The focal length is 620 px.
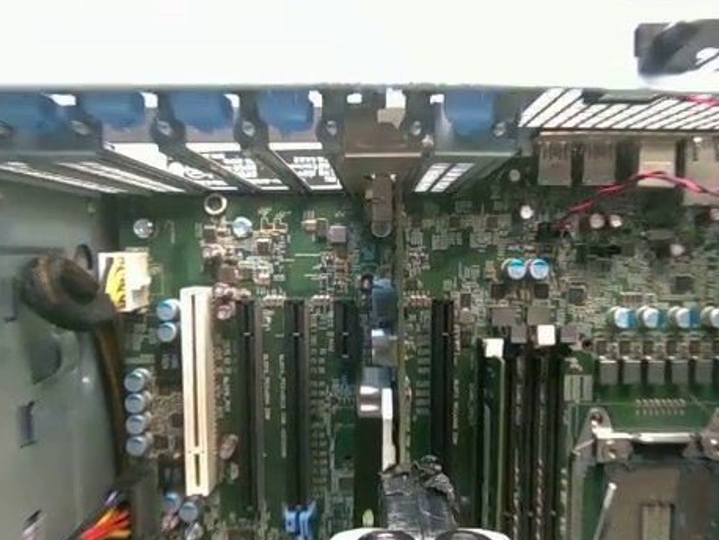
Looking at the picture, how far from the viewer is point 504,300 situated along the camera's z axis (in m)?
0.26

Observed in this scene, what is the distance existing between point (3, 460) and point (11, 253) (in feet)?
0.21

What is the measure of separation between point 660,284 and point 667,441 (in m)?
0.07

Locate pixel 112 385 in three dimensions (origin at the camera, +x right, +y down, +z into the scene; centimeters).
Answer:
(-10.3, 4.8, 25.9)

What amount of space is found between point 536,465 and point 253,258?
0.492ft

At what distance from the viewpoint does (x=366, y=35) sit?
11.1cm

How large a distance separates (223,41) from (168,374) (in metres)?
0.18

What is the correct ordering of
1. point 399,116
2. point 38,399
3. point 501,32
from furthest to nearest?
point 38,399 → point 399,116 → point 501,32

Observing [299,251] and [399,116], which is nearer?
[399,116]

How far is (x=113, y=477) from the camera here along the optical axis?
0.872 feet

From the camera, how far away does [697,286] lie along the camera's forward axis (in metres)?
0.26

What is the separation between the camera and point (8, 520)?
0.20 metres

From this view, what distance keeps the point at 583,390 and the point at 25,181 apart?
0.23 m

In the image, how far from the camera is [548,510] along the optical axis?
260mm

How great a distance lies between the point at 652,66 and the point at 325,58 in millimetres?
58

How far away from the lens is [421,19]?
0.11 m

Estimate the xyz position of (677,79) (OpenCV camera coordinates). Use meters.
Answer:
(0.058, -0.035, 0.111)

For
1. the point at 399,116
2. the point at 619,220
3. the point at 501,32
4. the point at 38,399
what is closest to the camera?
the point at 501,32

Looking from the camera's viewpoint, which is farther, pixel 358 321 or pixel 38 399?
pixel 358 321

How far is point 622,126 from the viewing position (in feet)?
0.71

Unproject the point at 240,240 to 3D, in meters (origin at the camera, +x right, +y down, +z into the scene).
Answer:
(-0.050, -0.012, 0.264)

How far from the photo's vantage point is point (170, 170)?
20.0 cm
